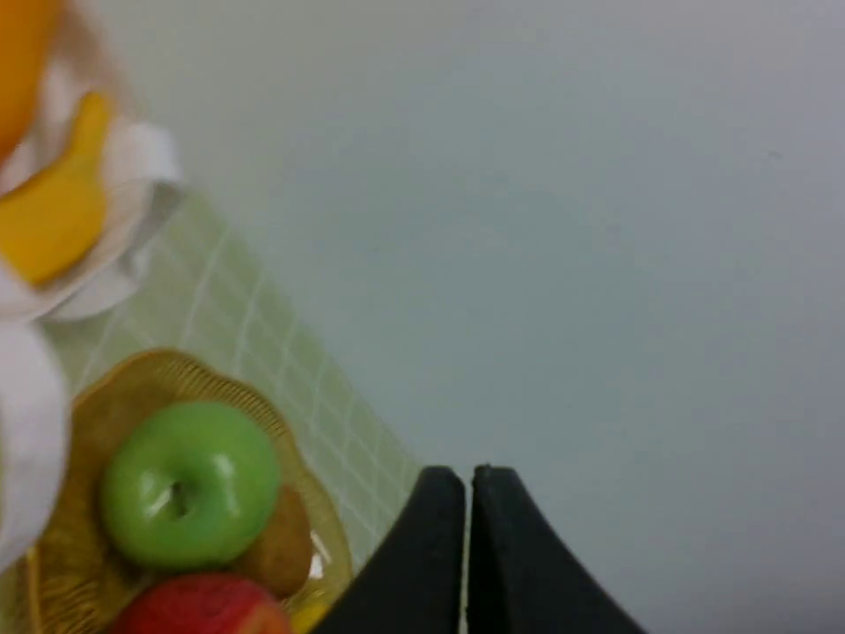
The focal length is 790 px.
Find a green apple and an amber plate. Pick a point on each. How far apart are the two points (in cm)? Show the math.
Green apple: pixel (191, 476), depth: about 35.6 cm
Amber plate: pixel (82, 582), depth: about 34.5 cm
Difference in the image plane: about 6.1 cm
Depth difference = 35.6 - 34.5 = 1.1 cm
Total distance = sqrt(difference in the image plane^2 + depth difference^2) = sqrt(6.1^2 + 1.1^2) = 6.2 cm
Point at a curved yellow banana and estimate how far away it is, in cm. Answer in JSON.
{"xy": [39, 225], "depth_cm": 27.6}
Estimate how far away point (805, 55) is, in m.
0.539
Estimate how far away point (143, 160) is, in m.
0.303
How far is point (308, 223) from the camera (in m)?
0.635
